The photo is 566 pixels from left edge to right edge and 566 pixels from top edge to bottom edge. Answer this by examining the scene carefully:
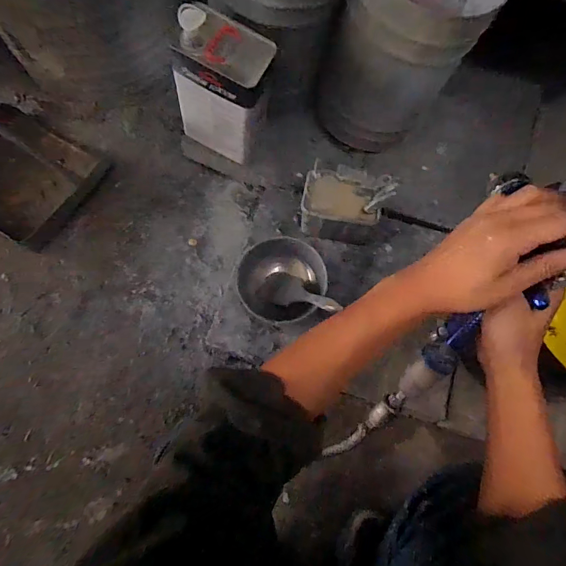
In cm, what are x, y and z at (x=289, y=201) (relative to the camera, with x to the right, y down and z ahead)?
(1.5, -18.5, 83.4)

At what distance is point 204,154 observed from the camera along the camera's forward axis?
34.85 inches

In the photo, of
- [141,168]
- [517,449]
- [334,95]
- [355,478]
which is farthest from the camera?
[141,168]

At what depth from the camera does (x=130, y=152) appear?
900 mm

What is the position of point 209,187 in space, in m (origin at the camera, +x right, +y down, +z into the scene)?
(-0.182, -0.238, 0.910)

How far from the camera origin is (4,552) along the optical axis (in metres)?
0.643

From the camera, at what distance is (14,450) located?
71.3cm

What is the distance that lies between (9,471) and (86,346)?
0.261 meters

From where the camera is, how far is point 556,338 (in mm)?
466

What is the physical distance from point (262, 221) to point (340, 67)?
363 mm

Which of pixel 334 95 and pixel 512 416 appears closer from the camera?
pixel 512 416

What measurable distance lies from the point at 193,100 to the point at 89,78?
0.326 metres

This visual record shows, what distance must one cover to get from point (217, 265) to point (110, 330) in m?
0.271

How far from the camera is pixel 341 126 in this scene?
0.856 m

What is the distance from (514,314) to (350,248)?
1.660ft

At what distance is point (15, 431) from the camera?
705mm

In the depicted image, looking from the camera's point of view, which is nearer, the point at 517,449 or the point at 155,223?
the point at 517,449

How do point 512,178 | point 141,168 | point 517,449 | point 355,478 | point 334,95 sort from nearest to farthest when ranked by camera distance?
point 517,449 → point 512,178 → point 355,478 → point 334,95 → point 141,168

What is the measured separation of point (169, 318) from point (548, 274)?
70.3 centimetres

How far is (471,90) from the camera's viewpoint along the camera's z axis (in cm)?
83.0

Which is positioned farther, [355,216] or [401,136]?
[401,136]

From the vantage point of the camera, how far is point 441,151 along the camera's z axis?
866mm

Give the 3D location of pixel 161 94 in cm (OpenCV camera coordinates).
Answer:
(-28.9, -44.8, 87.1)
